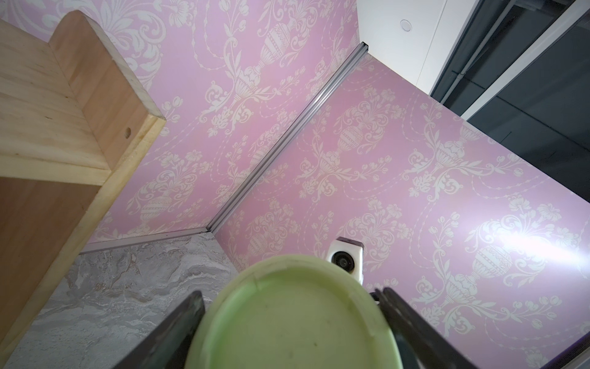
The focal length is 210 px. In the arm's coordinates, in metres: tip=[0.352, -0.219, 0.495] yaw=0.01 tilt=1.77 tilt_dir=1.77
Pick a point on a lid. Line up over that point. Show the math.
Lid: at (293, 314)
Where the gripper would land: below the image
Offset right in the image ≈ -0.001 m
Offset up in the image ≈ -0.011 m (measured in the arm's xy plane; from this camera angle, the point appears above the landing spot)
Image right, in the arm's axes = (cos(yaw), sin(yaw)) = (cos(0.01), sin(0.01)) = (1.000, 0.010)
Image up, in the arm's axes = (-sin(yaw), cos(yaw)) = (-0.010, 1.000)
Move = offset right × image right + offset up × image up = -0.001 × (1.000, 0.010) + (-0.011) × (-0.010, 1.000) = (-0.001, -0.011) m
Target = tip + move = (0.352, -0.219) + (-0.001, -0.011) = (0.351, -0.230) m
Distance to move = √((-0.001)² + (-0.011)²) = 0.011 m
Lined up before the move (within 0.02 m)? 0.011 < 0.02, so yes
